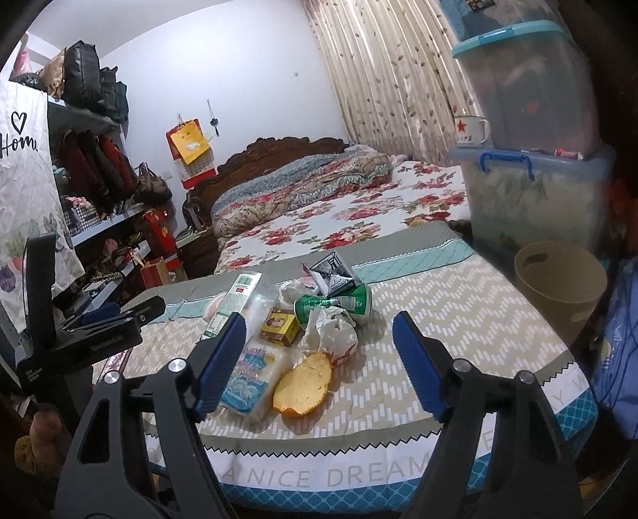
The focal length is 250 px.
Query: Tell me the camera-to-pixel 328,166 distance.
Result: around 2.05 metres
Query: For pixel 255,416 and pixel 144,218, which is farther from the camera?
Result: pixel 144,218
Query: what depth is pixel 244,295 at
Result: around 0.32 metres
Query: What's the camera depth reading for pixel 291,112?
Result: around 2.26 metres
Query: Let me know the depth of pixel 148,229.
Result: around 1.79 metres
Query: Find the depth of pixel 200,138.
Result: around 2.05 metres
